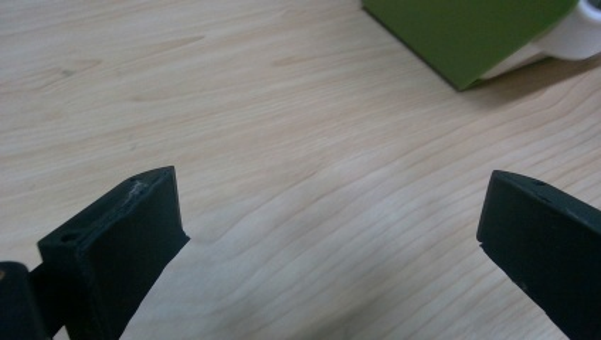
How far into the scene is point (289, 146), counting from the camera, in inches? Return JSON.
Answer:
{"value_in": 6.6}
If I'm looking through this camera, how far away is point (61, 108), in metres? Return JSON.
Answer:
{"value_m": 0.186}
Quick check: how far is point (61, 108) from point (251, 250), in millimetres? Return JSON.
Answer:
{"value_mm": 153}
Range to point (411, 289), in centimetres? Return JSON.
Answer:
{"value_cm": 12.4}
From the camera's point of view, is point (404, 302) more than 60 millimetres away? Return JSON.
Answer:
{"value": true}
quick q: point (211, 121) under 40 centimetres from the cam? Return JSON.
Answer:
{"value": true}
